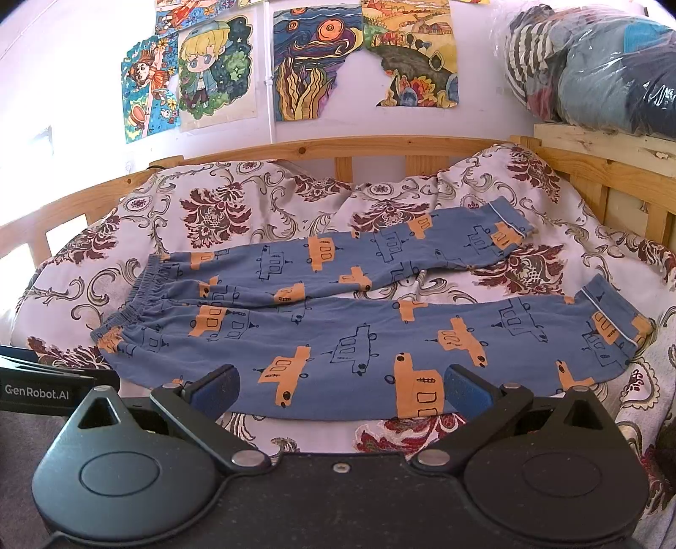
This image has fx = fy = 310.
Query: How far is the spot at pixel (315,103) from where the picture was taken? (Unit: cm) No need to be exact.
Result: 78 centimetres from the camera.
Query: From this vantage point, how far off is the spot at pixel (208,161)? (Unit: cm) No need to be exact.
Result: Depth: 79 centimetres.
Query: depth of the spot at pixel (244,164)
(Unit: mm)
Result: It's roughly 704 millimetres from the lens.
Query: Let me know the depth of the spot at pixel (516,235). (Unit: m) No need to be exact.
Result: Somewhere near 0.45 metres.
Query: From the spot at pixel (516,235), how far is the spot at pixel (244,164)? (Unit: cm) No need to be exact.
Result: Roughly 62 centimetres.
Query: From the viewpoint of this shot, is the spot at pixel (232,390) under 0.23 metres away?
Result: Yes
